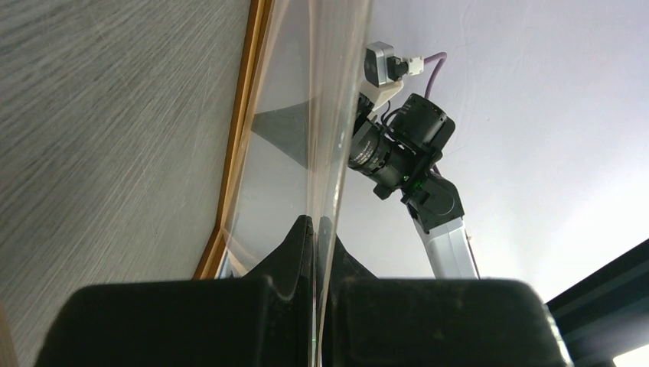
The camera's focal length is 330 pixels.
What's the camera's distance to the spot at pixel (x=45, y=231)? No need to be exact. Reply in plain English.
From the viewpoint of this photo, the spot at pixel (x=45, y=231) is 9 centimetres away.
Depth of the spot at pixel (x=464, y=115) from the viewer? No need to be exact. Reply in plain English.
The z-distance from the camera to the spot at pixel (x=464, y=115) is 55 centimetres.
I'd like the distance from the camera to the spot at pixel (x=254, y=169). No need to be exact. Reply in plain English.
The spot at pixel (x=254, y=169) appears at a camera distance of 38 centimetres.
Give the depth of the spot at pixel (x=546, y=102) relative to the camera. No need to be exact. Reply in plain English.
In camera coordinates, the spot at pixel (x=546, y=102) has a depth of 53 centimetres.
